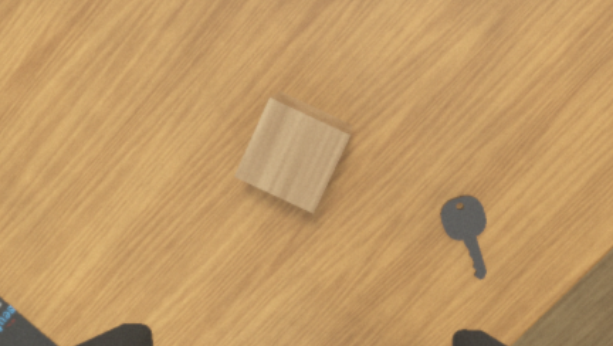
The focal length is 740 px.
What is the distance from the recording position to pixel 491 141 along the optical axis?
14.78 inches

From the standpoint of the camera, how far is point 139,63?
1.259 ft

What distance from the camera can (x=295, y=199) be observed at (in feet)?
1.140

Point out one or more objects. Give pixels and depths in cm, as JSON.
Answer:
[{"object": "block", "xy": [294, 151], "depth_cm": 34.3}, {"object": "key", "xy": [466, 227], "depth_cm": 38.1}]

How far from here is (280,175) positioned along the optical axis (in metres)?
0.346

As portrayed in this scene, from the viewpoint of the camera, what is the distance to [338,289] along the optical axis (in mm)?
397

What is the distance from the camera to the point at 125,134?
1.284ft

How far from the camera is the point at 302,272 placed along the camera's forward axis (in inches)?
15.63
